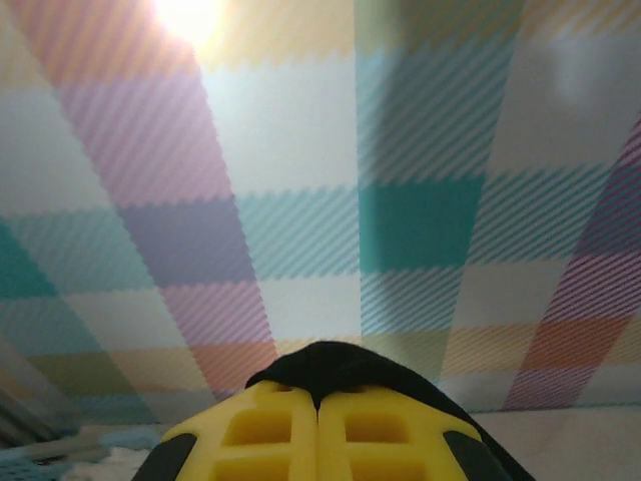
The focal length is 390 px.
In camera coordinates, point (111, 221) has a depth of 289 millimetres.
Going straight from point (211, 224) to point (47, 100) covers 124 millimetres.
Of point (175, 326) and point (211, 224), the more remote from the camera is point (175, 326).
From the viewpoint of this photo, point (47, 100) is 228 millimetres away.
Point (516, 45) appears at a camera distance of 212 millimetres.
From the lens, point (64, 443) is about 421 millimetres away.
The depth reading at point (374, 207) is 285 millimetres.
